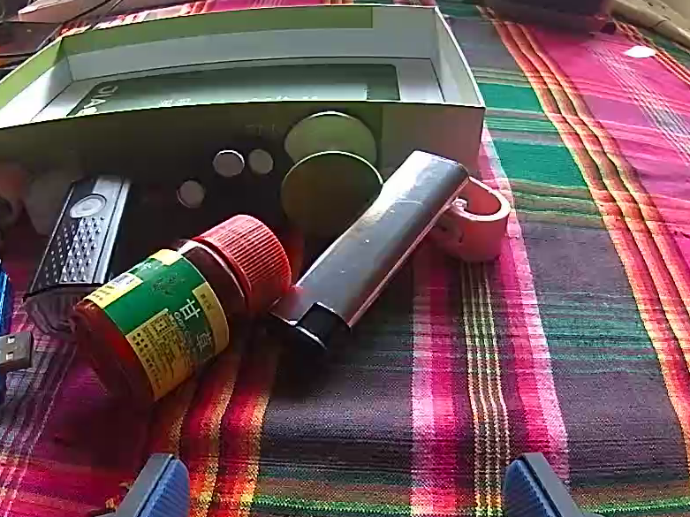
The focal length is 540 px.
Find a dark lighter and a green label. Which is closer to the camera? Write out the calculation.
Dark lighter: at (373, 249), depth ≈ 15.3 cm
Green label: at (178, 315), depth ≈ 12.6 cm
Comparison: 12.6 < 15.3
Closer to the camera: green label
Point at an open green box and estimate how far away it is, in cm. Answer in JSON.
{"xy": [205, 121], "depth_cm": 18.6}
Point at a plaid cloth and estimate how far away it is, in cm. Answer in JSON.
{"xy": [655, 351], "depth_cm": 14.7}
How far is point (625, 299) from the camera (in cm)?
16.4
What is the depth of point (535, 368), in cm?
14.5
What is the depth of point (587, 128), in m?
0.248
